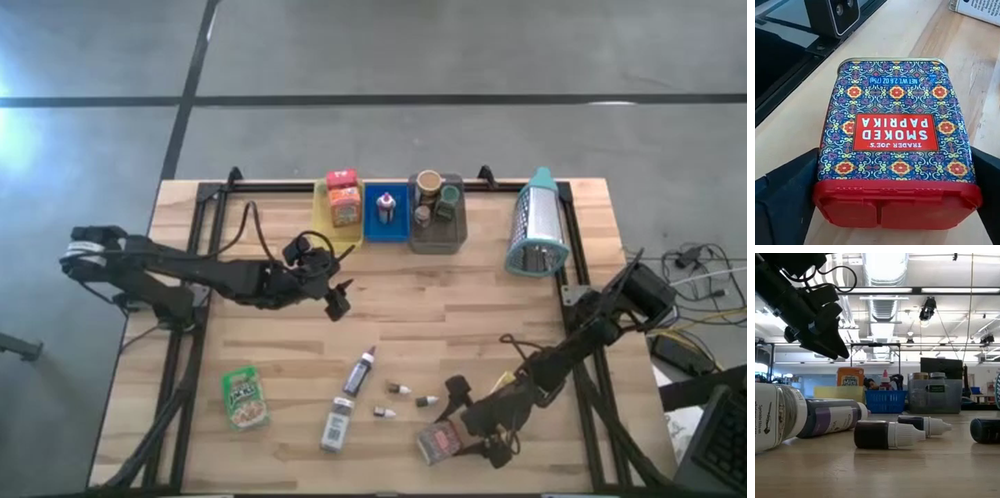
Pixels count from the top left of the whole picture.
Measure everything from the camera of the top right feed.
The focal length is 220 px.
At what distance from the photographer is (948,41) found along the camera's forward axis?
216mm

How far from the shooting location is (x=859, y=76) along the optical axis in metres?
0.118

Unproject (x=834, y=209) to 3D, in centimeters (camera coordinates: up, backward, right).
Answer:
(-3.4, -8.6, -1.7)

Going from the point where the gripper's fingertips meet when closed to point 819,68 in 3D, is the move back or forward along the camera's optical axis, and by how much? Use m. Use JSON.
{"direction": "forward", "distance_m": 0.086}

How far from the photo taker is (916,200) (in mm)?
81

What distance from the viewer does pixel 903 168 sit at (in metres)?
0.085

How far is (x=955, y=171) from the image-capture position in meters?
0.085

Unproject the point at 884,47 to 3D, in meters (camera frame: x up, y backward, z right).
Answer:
(0.072, -0.212, 0.006)

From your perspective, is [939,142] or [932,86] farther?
[932,86]

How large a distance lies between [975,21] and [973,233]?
0.214 metres

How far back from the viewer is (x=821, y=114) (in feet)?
0.531

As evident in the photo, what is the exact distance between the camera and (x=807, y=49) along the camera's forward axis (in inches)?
8.35

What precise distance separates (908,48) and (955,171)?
0.508 ft

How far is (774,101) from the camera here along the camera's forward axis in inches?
6.74

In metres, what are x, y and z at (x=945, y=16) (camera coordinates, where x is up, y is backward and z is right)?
(0.118, -0.246, 0.076)

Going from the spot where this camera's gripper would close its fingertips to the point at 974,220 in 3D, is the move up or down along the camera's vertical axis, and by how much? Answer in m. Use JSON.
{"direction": "down", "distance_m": 0.033}

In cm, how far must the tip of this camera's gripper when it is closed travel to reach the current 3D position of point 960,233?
5.0

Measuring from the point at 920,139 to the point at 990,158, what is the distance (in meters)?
0.029

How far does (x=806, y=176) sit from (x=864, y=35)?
18.0cm

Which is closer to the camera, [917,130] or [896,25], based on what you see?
[917,130]

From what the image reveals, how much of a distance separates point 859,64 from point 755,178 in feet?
0.300

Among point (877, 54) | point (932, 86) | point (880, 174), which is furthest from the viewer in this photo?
point (877, 54)

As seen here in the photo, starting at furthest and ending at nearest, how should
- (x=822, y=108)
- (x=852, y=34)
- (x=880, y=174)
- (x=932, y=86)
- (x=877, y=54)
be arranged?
(x=852, y=34)
(x=877, y=54)
(x=822, y=108)
(x=932, y=86)
(x=880, y=174)

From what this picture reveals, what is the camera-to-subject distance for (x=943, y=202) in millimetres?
82

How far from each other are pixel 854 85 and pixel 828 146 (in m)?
0.037

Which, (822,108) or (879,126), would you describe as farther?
(822,108)

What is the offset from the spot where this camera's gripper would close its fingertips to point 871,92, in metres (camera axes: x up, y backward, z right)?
(0.033, -0.003, -0.013)
